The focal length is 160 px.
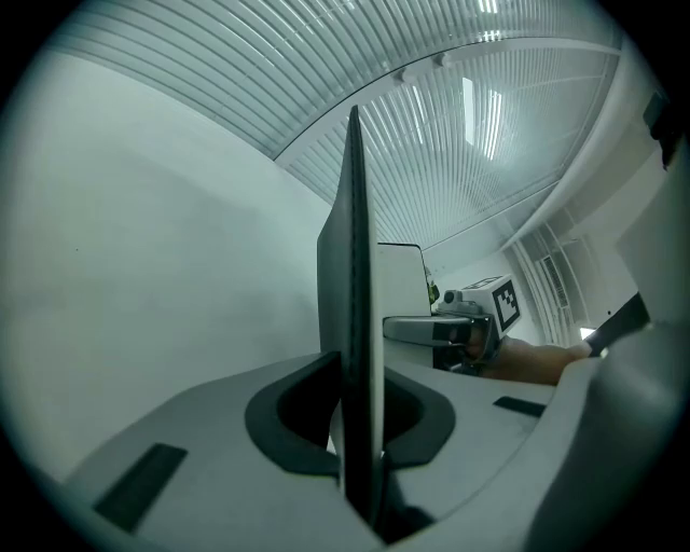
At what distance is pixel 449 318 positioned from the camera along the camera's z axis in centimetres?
16.2

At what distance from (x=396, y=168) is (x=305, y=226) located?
1.373 feet

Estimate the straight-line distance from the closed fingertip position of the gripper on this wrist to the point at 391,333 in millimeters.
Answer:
72

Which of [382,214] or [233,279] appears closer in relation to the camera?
[233,279]

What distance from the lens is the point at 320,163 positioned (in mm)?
376

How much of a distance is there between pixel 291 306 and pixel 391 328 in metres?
0.14

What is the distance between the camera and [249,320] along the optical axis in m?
0.16

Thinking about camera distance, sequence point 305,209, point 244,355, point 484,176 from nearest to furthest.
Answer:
point 244,355 → point 305,209 → point 484,176

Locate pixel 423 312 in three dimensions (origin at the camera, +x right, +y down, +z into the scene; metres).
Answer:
(0.098, 0.046, 0.191)

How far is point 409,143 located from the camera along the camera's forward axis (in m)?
0.41

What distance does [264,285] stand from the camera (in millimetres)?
194

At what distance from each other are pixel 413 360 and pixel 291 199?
0.36 m

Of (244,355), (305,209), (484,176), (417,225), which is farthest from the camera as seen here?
(417,225)

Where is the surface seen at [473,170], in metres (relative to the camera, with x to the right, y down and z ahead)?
(0.611, -0.498, 0.573)

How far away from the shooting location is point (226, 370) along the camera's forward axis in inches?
4.59

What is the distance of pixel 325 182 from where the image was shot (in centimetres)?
43.8

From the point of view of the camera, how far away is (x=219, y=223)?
16.4cm

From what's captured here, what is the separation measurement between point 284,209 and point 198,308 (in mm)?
231

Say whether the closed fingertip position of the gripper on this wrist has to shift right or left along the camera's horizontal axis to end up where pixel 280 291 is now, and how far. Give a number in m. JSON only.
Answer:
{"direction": "left", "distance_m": 0.096}

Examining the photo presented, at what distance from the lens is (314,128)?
0.896 ft

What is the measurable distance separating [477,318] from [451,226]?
50.84 inches

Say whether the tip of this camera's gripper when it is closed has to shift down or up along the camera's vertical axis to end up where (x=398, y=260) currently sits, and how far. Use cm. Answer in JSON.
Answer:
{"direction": "up", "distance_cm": 7.3}

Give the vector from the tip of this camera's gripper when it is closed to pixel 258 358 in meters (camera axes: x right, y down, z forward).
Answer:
(-0.099, 0.034, 0.039)

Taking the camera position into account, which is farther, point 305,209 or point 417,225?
point 417,225

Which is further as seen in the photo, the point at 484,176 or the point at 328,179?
the point at 484,176

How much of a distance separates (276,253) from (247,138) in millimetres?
270

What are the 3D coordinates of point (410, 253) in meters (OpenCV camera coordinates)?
(0.088, -0.029, 0.211)
